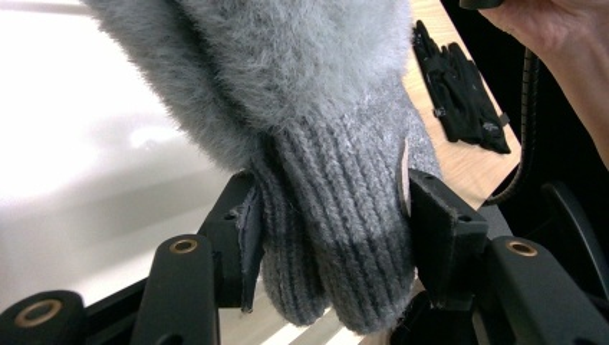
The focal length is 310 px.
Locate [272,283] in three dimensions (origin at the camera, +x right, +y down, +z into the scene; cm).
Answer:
(-1.0, 3.4, 9.5)

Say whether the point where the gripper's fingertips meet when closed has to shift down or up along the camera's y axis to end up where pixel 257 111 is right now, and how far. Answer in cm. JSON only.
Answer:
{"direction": "up", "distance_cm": 2.2}

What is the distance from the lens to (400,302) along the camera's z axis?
0.085 meters

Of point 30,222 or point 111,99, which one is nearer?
point 30,222

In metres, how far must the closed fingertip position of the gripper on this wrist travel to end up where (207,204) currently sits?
0.141

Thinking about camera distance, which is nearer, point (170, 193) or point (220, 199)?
point (220, 199)

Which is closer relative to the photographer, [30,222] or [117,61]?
[30,222]

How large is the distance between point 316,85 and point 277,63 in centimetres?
1.1

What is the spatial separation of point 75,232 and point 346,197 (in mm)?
177

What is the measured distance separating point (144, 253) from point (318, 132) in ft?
0.554

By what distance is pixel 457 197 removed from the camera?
79 mm

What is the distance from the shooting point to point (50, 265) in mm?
168

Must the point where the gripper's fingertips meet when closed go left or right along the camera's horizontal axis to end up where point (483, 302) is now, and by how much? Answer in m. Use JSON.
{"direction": "right", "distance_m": 0.029}

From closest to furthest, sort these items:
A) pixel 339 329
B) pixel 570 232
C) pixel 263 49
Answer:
1. pixel 263 49
2. pixel 339 329
3. pixel 570 232

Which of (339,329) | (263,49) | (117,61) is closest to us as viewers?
(263,49)

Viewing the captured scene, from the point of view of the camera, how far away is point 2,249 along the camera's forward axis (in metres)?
0.159

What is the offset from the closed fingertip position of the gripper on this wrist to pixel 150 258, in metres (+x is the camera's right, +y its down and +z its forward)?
(-0.108, 0.047, 0.083)

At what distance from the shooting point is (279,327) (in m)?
0.223

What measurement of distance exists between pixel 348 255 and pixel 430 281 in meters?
0.022

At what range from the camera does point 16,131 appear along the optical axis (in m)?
0.177

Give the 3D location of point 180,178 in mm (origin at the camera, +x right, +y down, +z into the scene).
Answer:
(-89, 5, 223)

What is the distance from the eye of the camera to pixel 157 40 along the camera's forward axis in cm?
7.3

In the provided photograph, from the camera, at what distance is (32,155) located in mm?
178

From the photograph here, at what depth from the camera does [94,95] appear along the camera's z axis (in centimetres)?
20.7

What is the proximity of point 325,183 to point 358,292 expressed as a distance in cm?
3.1

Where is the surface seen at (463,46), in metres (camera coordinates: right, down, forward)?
(0.318, -0.253, 0.622)

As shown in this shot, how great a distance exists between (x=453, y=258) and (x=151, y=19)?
88mm
